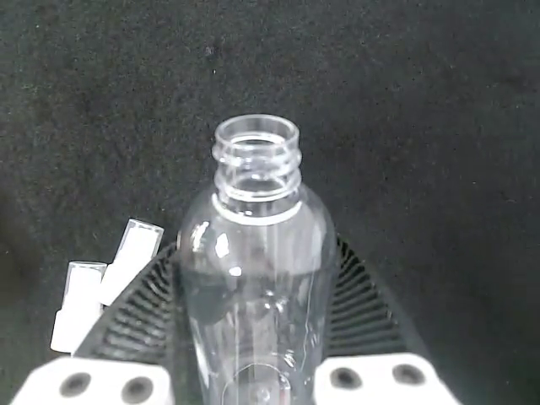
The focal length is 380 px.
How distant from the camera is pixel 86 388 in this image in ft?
0.25

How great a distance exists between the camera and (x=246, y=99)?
0.20m

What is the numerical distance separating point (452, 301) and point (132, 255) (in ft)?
0.50

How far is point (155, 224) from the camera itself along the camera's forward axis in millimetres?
199

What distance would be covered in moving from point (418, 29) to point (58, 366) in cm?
20.1

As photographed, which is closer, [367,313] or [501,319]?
[367,313]

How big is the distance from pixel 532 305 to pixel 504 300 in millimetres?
12

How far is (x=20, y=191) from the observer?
0.695ft

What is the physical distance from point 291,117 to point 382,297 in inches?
4.62

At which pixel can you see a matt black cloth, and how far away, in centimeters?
[439, 101], 18.6 centimeters

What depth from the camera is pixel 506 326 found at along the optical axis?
172 mm

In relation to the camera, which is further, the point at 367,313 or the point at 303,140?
the point at 303,140

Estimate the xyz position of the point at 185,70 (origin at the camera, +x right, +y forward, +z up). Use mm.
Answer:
(-43, 206, 68)

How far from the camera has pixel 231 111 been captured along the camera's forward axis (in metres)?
0.20

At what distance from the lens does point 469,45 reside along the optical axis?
18.6 centimetres

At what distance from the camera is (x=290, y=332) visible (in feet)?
0.37

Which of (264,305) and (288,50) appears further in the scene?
(288,50)

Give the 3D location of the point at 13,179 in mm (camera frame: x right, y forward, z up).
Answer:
(-139, 213, 10)
